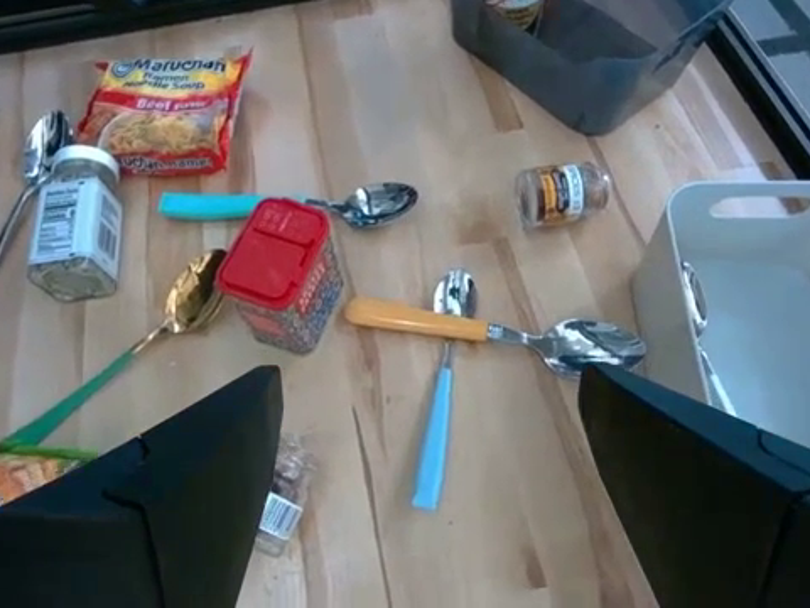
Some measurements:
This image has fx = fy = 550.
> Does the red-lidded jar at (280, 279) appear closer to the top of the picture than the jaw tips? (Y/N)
Y.
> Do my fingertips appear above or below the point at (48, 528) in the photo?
Above.
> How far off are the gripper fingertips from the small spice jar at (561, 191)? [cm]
About 29.5cm.
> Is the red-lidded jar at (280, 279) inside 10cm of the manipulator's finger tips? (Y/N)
N.
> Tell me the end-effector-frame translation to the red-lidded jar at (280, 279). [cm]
7.2cm left, 3.9cm down, 19.1cm forward.
